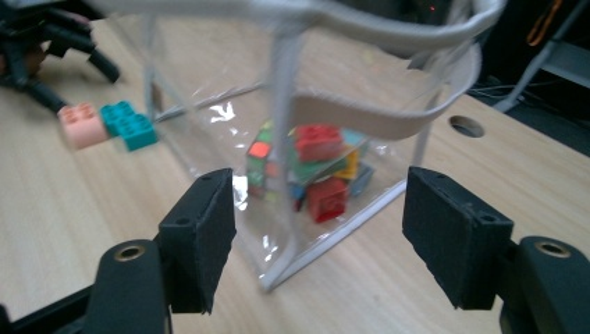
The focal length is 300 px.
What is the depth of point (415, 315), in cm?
23.4
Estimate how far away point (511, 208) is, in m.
0.323
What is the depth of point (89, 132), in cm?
31.3
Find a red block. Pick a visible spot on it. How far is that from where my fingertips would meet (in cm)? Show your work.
Where the fingertips would meet: at (318, 184), depth: about 11.2 cm
Red block: at (326, 191), depth: about 26.7 cm
Forward = object depth - fingertip depth = 26.7 - 11.2 = 15.5 cm
Right of the fingertips: about 1.9 cm
Down from the fingertips: about 1.5 cm
Total distance = sqrt(forward^2 + right^2 + down^2) = sqrt(15.5^2 + 1.9^2 + 1.5^2) = 15.7 cm
